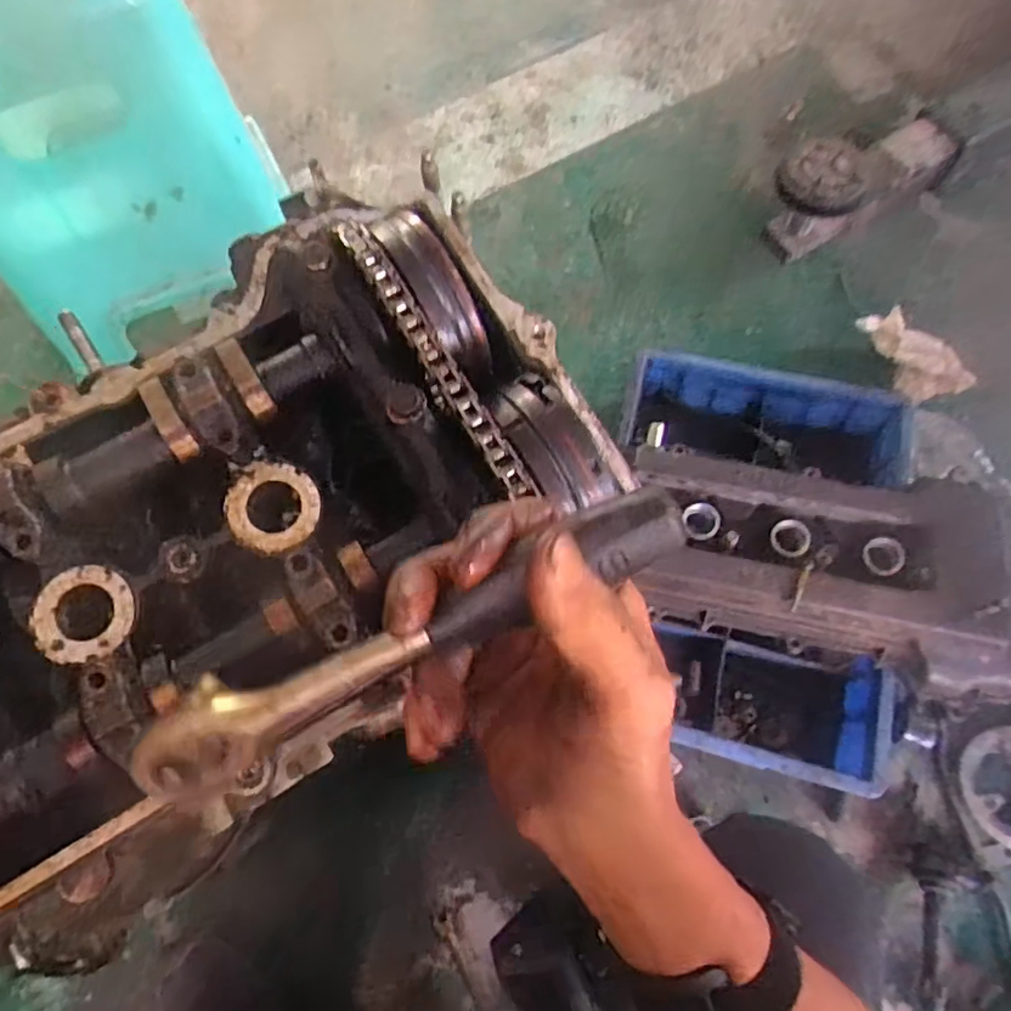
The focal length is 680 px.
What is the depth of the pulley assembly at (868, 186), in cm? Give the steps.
Opposite edges: (765, 236), (953, 134)
True size ≈ 27.9 cm
Size in the image = √((953 − 765)² + (236 − 134)²) = 214 px
Distance = focal length × true size ÷ size in the image = 680 × 27.9 ÷ 214 = 88.7 cm
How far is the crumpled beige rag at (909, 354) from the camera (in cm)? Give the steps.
Opposite edges: (855, 321), (975, 384)
True size ≈ 17.4 cm
Size in the image = √((975 − 855)² + (384 − 321)²) = 136 px
Distance = focal length × true size ÷ size in the image = 680 × 17.4 ÷ 136 = 87.0 cm
